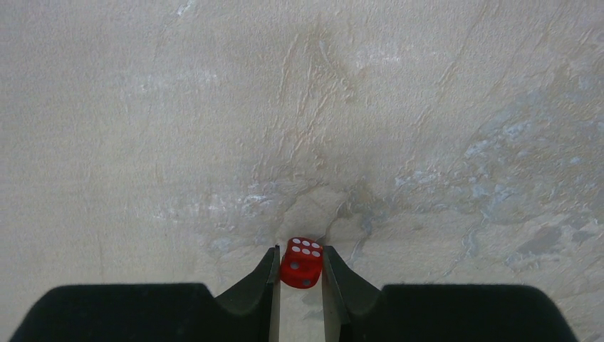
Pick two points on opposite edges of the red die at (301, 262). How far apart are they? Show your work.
Actual size ~ 2.4 cm
Edges: (294, 287), (309, 239)
Size in pixels = sqrt((309 - 294)**2 + (287 - 239)**2) = 50 px
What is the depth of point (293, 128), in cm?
14.5
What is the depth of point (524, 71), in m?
0.133
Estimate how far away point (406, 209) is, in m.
0.156
